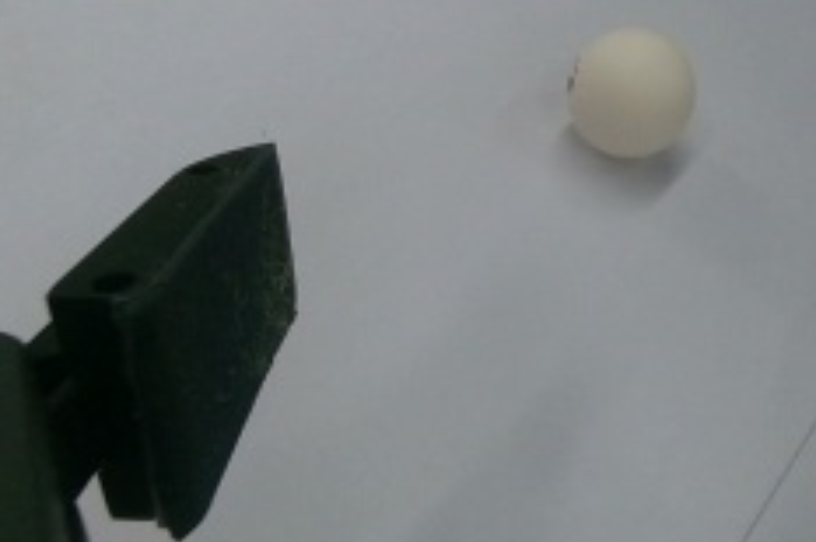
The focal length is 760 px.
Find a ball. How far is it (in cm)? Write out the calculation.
Pixel: (632, 92)
Endpoints: (632, 29), (632, 159)
Size in the image = 159 - 29 = 130 px
Real size ~ 3.8 cm
Distance from the camera = focal length * real size / size in the image = 760 * 3.8 / 130 = 22.2 cm
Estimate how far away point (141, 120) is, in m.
0.229
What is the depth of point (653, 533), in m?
0.171
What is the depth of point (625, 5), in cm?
30.4
